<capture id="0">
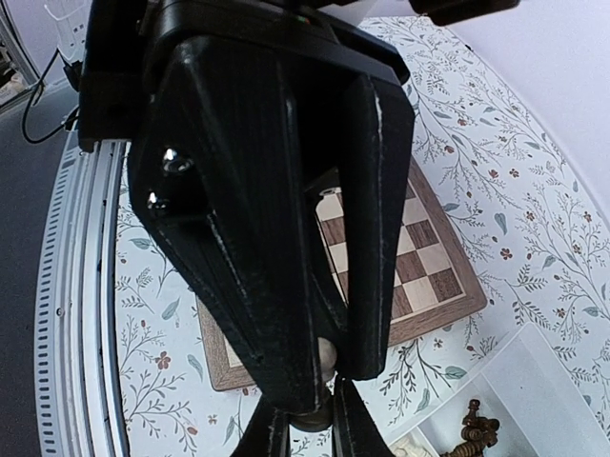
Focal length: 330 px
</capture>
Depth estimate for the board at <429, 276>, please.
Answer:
31.2 centimeters
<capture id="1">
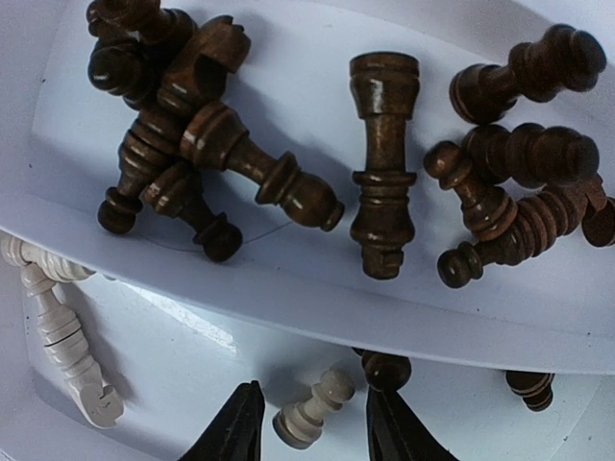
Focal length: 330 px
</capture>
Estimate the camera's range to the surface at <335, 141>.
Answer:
8.4 centimeters
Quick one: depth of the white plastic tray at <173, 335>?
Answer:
9.5 centimeters
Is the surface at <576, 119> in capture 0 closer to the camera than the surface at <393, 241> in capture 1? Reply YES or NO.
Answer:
NO
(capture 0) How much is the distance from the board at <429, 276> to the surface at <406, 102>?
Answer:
26.4 centimeters
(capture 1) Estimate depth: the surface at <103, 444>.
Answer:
10.7 centimeters
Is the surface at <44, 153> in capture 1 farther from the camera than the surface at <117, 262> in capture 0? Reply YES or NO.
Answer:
NO
